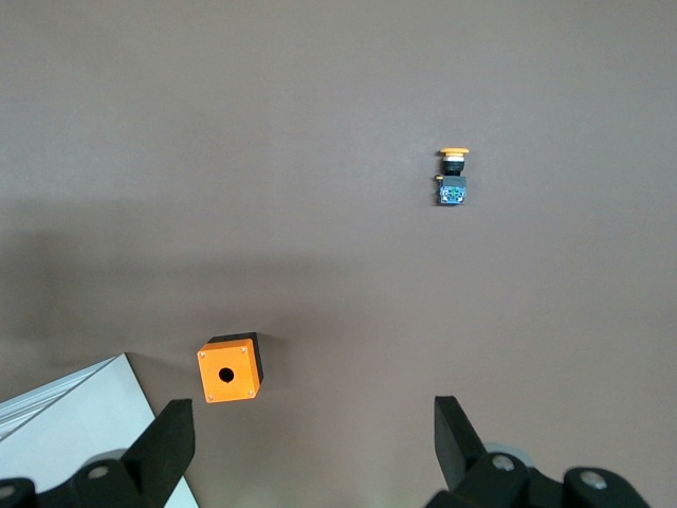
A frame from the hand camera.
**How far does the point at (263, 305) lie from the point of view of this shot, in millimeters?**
Approximately 619 mm.

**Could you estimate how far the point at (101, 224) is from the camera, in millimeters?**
Approximately 606 mm.

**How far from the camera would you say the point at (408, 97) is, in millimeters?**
Approximately 572 mm.

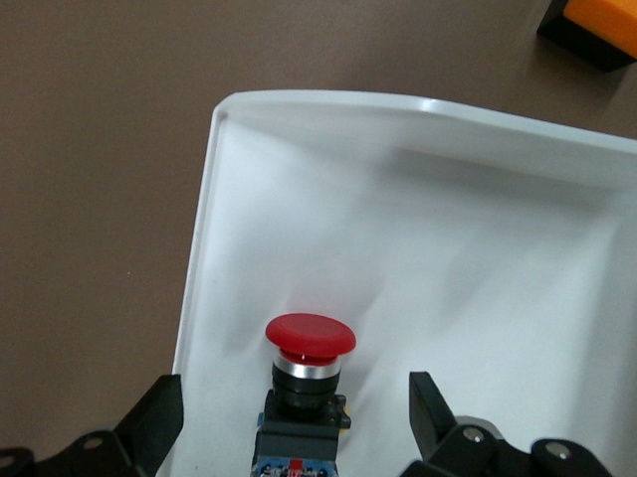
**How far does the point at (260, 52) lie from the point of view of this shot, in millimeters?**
Approximately 309 mm.

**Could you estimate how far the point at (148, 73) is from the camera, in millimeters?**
Approximately 303 mm.

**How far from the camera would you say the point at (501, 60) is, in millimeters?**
Approximately 324 mm.

